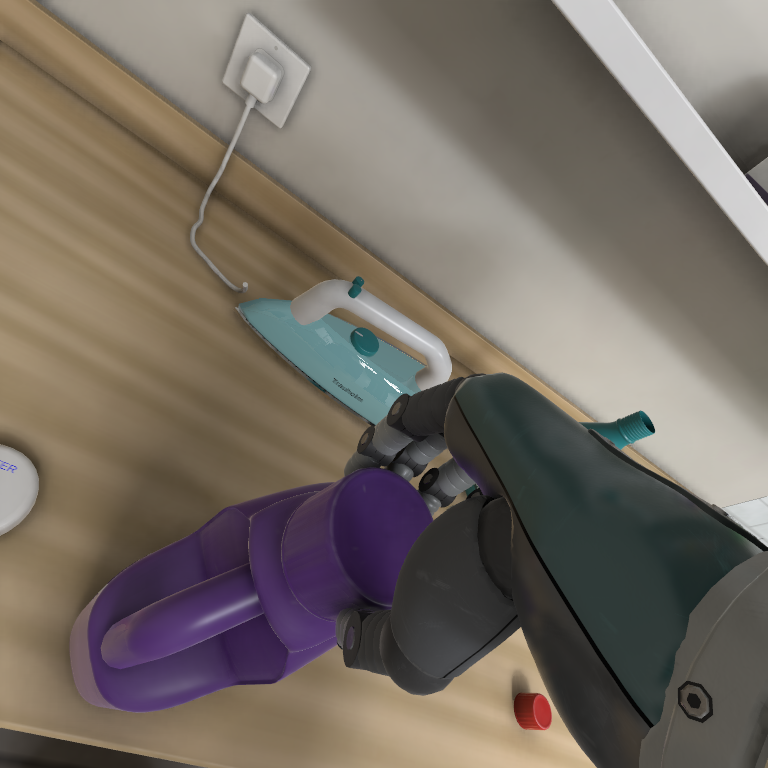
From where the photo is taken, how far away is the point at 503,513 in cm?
9.4

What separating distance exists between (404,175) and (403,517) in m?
0.531

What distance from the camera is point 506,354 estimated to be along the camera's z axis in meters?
0.784

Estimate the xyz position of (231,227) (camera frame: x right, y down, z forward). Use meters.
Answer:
(-0.220, -0.226, 0.620)

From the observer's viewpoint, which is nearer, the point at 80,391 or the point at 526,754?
the point at 80,391

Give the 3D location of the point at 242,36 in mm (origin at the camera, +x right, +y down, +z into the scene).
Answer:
(-163, -400, 494)

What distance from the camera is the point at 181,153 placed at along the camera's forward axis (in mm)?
602

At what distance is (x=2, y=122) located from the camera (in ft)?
1.584

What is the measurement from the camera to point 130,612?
0.804ft

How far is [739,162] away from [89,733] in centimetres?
83.9

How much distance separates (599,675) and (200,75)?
69.4cm

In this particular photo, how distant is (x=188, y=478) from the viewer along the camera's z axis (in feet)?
1.370

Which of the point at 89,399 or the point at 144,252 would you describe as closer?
the point at 89,399

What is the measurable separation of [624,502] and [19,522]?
1.343ft

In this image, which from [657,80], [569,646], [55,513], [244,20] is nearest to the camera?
[569,646]

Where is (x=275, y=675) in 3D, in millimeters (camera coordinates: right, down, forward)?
(-54, 144, 212)

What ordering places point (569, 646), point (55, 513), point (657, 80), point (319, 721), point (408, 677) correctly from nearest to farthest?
point (569, 646) → point (408, 677) → point (657, 80) → point (55, 513) → point (319, 721)

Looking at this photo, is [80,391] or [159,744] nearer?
[159,744]

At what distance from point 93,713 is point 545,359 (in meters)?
0.751

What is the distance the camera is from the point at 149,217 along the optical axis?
54.1cm

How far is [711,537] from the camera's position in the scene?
69 mm

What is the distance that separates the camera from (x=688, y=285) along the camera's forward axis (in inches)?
25.14

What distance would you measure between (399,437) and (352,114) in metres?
0.515
